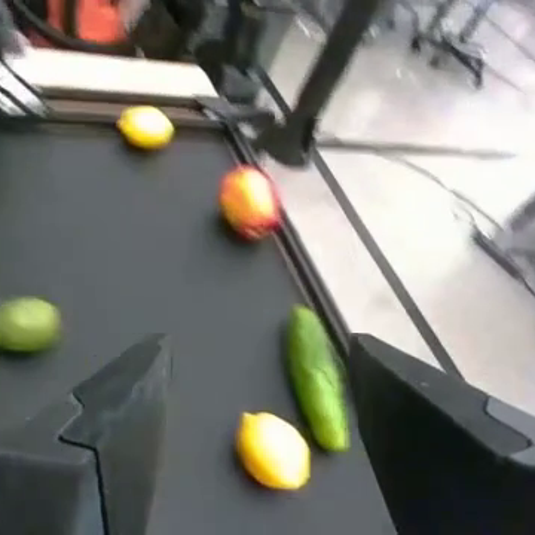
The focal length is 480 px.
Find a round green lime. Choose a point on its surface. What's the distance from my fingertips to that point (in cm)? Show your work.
Where the fingertips would meet: at (265, 352), depth ≈ 10.9 cm
Round green lime: at (26, 323), depth ≈ 41.8 cm
Ahead = object depth − fingertip depth = 41.8 − 10.9 = 30.9 cm
Right of the fingertips ≈ -17.9 cm
Down from the fingertips ≈ 2.7 cm
Total distance = √(ahead² + right² + down²) = √(30.9² + (-17.9)² + 2.7²) = 35.8 cm
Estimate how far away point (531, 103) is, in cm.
383.6
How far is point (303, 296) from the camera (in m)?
0.598
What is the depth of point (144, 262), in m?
0.554
